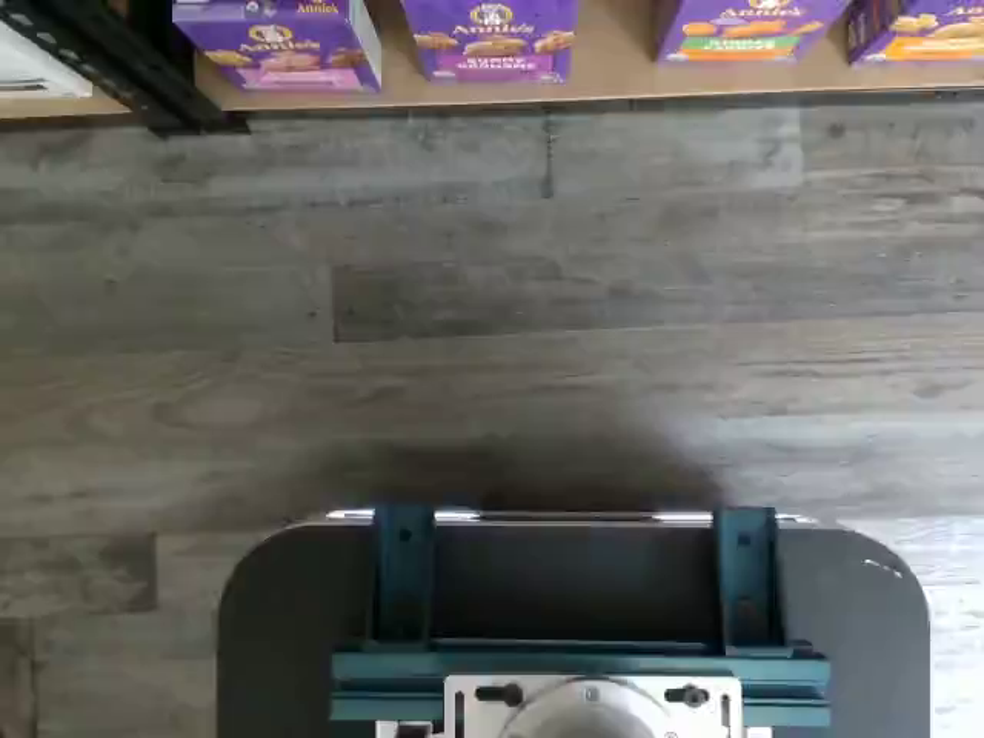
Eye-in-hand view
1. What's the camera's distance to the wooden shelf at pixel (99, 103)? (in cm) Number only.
92.3
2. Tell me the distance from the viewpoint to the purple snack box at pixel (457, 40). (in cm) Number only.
80.5
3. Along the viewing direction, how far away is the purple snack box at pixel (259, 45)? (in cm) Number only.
77.8
